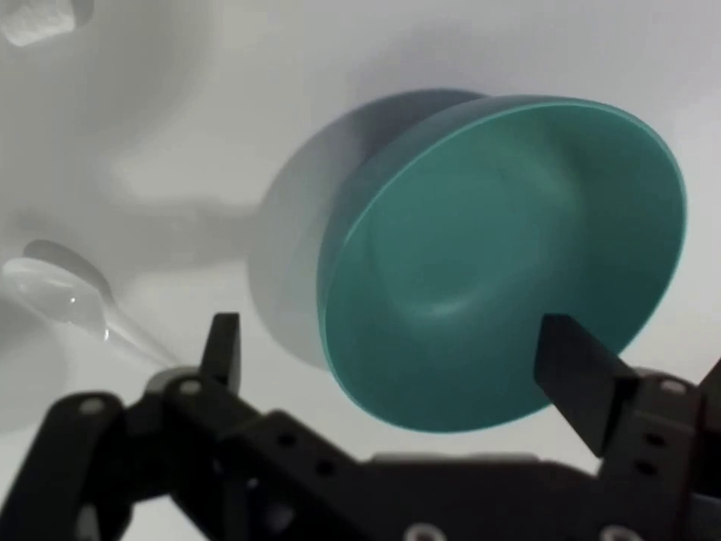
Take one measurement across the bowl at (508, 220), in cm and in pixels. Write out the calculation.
Actual size ≈ 16.8 cm
Edge pixels: (331, 370), (660, 137)
Size in the image = √((660 - 331)² + (370 - 137)²) = 403 px
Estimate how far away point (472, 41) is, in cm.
24.7
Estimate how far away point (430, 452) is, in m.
0.39
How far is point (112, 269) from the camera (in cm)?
27.3
